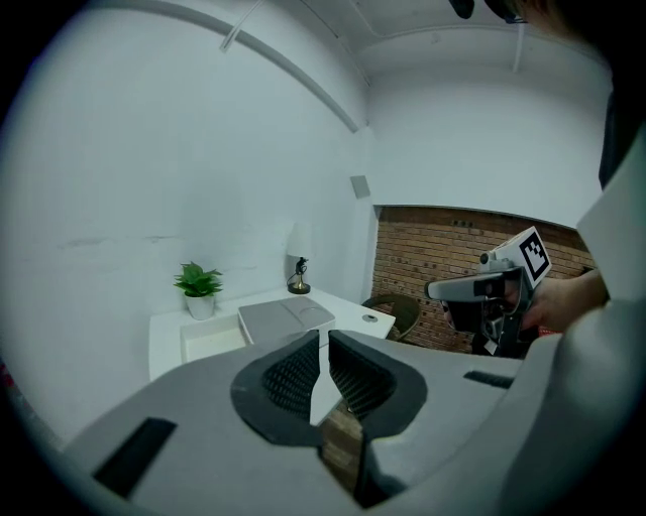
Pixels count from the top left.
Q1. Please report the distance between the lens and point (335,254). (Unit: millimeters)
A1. 1282 mm

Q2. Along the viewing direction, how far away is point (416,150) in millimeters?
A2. 1051 mm

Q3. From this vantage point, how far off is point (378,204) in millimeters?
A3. 1319 mm

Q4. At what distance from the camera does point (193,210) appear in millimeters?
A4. 457 mm

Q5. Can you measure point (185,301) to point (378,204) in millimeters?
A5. 1511 mm

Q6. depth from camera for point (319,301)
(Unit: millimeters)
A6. 740 mm

